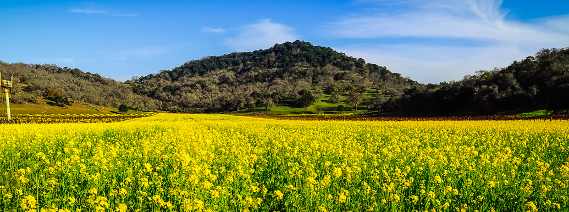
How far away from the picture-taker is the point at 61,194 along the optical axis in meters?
4.74

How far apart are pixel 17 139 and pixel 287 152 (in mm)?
9584

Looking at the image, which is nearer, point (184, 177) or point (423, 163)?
point (184, 177)

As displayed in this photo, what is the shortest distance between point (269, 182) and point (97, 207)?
333cm

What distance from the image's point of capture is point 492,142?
12415 millimetres

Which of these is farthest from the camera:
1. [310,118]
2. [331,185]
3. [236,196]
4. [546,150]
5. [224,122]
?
[310,118]

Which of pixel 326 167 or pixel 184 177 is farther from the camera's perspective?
pixel 326 167

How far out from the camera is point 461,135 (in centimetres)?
1567

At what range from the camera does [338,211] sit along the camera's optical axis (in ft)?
15.2

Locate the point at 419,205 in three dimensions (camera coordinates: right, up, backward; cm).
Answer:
(208, -156, -521)

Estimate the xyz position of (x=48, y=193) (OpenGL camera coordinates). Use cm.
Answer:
(-371, -137, -461)

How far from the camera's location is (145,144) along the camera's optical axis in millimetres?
8427

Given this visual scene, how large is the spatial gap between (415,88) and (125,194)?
8658 cm

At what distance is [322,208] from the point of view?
3.84 metres

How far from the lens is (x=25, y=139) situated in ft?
33.3

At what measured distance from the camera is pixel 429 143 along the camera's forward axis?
1262 cm

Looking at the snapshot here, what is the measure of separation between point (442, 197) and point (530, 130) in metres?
15.5

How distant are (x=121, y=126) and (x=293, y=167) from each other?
18.5 metres

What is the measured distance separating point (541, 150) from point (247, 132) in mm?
10800

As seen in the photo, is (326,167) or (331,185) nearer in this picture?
(331,185)

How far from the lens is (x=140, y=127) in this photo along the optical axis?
18.5 metres

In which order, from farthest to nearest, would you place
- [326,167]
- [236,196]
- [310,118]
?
1. [310,118]
2. [326,167]
3. [236,196]

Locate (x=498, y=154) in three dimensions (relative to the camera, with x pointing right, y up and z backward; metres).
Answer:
(5.36, -1.22, -8.66)
